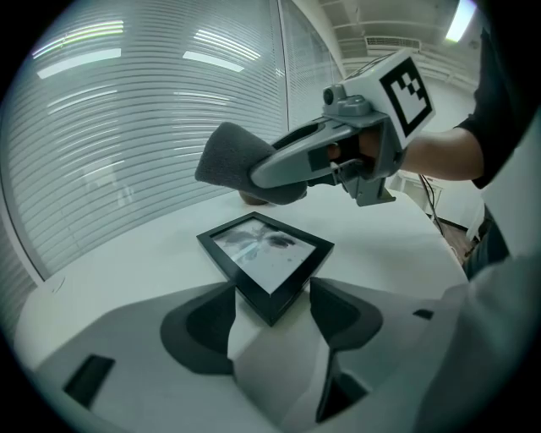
Looking at the point at 275,114 and the point at 186,238, what sits nearer the lens is the point at 186,238.
Looking at the point at 325,274 and the point at 272,137, the one further back is the point at 272,137.
The 3D distance between the point at 275,114 and the point at 166,128 comes to 48.8 centimeters.
The point at 161,248 lies at roughly 17.2 centimeters from the camera.
